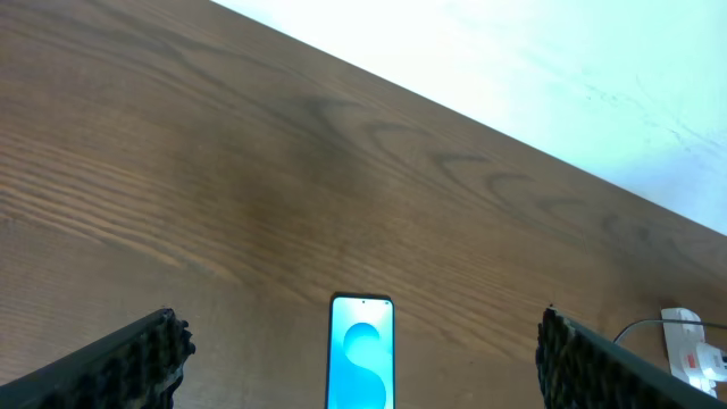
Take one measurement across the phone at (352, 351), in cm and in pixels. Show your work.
Real span ≈ 7.2 cm
Edges: (328, 351), (393, 351)
Span in the image = 393 − 328 = 65 px
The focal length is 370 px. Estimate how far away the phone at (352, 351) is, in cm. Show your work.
Distance = focal length × real span ÷ span in the image = 370 × 7.2 ÷ 65 = 41.0 cm
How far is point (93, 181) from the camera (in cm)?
37.1
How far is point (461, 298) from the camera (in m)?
0.477
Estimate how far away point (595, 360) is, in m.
0.073
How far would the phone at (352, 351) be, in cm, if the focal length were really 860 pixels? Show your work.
Distance = focal length × real span ÷ span in the image = 860 × 7.2 ÷ 65 = 95.3 cm
